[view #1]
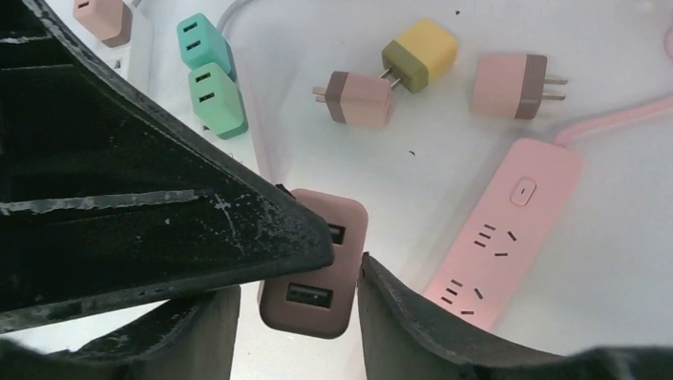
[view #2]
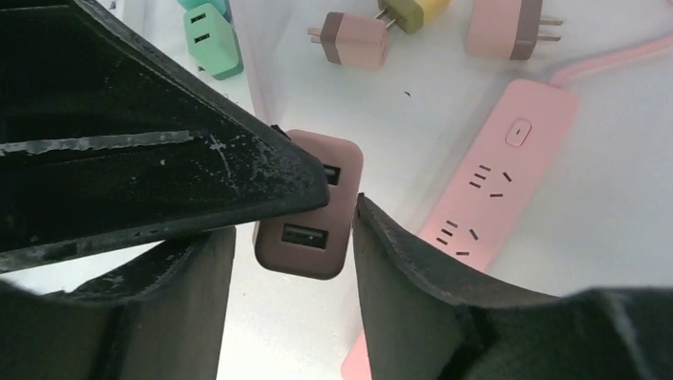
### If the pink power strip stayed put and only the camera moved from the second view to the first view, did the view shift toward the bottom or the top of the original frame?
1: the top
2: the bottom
1: the top

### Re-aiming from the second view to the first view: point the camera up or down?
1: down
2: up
2: up

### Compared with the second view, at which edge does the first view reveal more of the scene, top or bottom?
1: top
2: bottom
1: top

